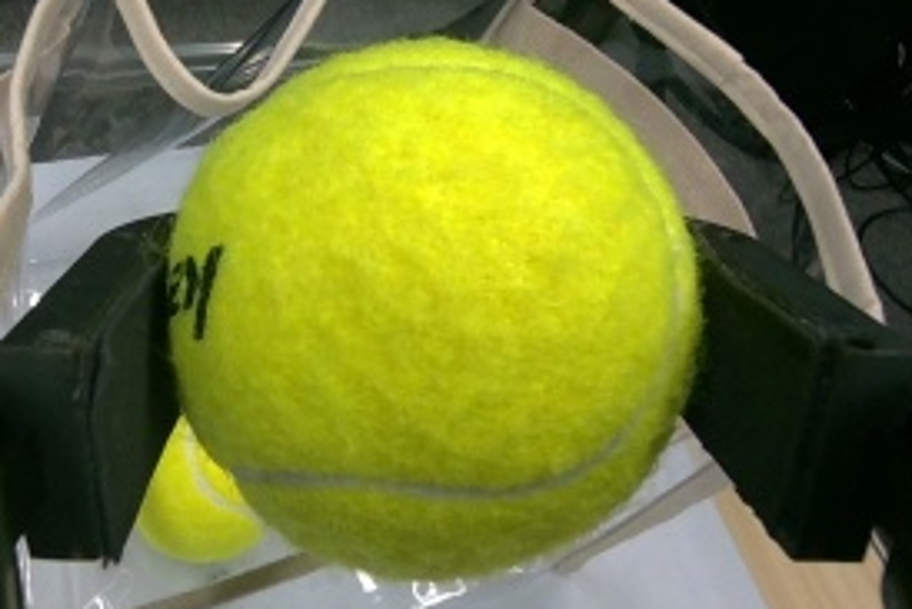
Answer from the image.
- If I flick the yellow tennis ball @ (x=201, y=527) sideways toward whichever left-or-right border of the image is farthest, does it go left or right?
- right
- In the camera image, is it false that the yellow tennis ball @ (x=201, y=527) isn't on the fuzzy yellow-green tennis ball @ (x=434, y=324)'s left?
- yes
